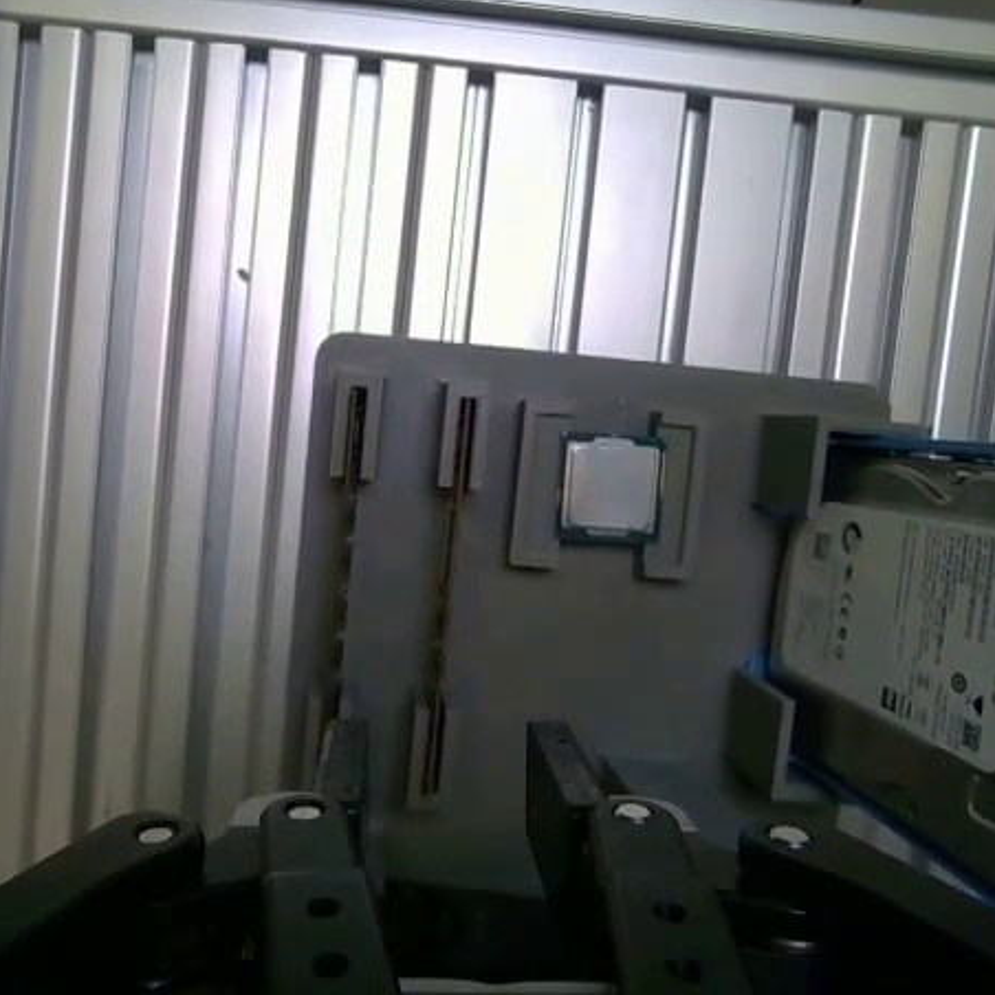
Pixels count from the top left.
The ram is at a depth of 30.2 centimetres.
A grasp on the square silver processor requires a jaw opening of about 3.2 centimetres.
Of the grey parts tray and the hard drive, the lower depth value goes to the hard drive.
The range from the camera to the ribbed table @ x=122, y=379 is 30.5 centimetres.
